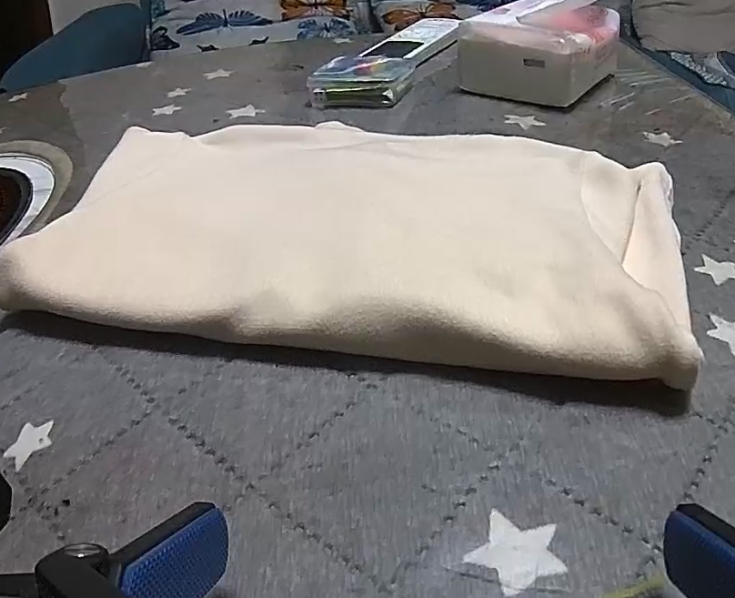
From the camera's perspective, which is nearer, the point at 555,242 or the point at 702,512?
the point at 702,512

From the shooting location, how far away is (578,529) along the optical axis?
0.17 meters

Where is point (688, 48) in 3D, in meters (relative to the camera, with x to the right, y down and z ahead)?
(0.999, -0.822, 1.887)

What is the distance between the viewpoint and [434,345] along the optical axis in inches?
8.88

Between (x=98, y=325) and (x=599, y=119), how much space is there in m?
0.34

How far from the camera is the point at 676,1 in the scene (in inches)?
75.63

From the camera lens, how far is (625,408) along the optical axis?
0.21m

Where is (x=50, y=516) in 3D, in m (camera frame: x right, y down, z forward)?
(-0.102, 0.066, 0.189)

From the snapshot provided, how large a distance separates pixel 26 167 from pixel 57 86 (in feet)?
0.76

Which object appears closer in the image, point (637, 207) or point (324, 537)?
point (324, 537)

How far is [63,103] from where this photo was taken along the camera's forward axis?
57.1cm

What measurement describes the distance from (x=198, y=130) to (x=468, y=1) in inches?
66.76

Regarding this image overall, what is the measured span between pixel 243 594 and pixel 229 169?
0.21m

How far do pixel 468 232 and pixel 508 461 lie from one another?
0.09 meters

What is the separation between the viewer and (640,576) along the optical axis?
0.16m

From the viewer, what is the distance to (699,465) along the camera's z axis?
0.19m

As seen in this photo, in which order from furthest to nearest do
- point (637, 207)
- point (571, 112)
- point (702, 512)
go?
point (571, 112), point (637, 207), point (702, 512)

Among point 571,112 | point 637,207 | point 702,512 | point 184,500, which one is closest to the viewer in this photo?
point 702,512

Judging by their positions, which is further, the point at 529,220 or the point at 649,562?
the point at 529,220

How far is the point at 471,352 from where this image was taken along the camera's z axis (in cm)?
22.2

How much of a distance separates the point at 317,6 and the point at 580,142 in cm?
170.7

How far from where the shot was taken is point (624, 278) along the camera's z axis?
0.22 meters

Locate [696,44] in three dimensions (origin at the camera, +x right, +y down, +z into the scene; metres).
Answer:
(1.032, -0.845, 1.888)
